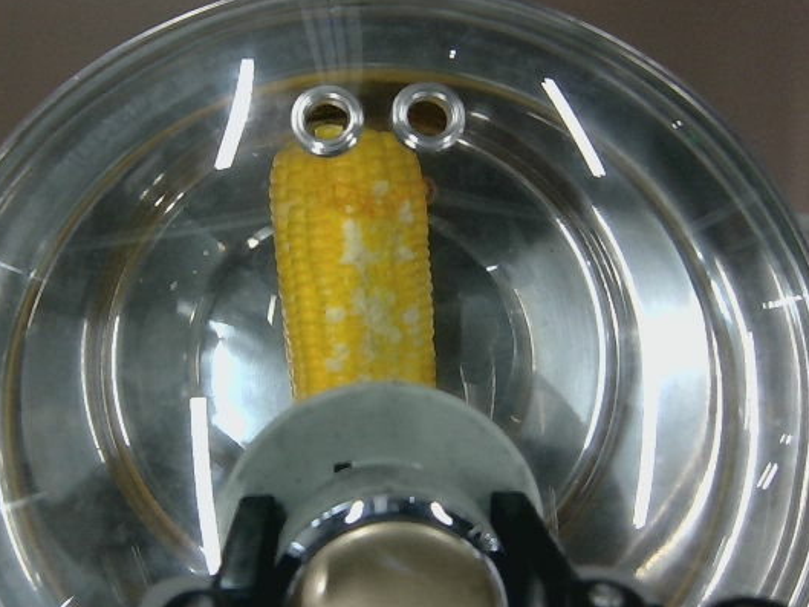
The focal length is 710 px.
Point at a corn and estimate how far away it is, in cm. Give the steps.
Pixel: (347, 211)
Edges: (279, 270), (429, 255)
Span in pixels = √((429 − 279)² + (270 − 255)²) = 151 px
Real span ≈ 4.9 cm
Depth = focal length × real span / span in pixels = 710 × 4.9 / 151 = 23.0 cm
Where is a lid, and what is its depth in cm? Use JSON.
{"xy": [623, 275], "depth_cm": 24.3}
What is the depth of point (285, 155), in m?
0.225
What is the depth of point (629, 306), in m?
0.248
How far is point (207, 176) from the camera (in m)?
0.236
